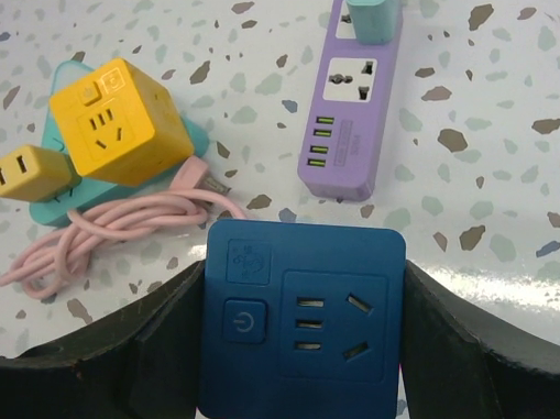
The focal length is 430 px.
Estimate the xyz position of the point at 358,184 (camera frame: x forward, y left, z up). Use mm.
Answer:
(279, -51, 16)

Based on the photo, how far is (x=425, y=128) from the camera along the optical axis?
0.307 meters

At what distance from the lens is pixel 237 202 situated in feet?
1.102

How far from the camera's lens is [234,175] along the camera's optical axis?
343 mm

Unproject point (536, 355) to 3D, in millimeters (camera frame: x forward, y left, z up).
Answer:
(65, -41, -23)

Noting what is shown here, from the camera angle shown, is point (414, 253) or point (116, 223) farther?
point (116, 223)

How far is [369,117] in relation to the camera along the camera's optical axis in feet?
0.949

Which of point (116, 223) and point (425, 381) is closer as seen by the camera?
point (425, 381)

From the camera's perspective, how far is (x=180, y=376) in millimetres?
111

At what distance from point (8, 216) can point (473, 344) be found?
432mm

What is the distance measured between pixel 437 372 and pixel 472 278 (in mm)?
199

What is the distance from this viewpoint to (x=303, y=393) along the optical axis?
0.393ft

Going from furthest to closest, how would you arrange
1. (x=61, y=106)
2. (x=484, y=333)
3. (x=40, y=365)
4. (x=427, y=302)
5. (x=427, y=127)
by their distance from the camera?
(x=427, y=127) → (x=61, y=106) → (x=427, y=302) → (x=484, y=333) → (x=40, y=365)

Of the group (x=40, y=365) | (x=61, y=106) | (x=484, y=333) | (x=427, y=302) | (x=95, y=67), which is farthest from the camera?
(x=95, y=67)

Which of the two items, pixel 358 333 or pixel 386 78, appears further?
pixel 386 78

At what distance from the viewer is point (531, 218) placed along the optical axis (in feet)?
0.882

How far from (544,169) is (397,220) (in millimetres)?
101

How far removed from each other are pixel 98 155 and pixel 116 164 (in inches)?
0.44

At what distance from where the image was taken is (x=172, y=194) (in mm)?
314

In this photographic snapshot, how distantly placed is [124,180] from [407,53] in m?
0.229

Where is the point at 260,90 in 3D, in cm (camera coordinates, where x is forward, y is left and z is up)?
(35.8, 1.6, 9.7)

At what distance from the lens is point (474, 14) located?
31.9 cm

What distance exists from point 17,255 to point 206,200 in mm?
189
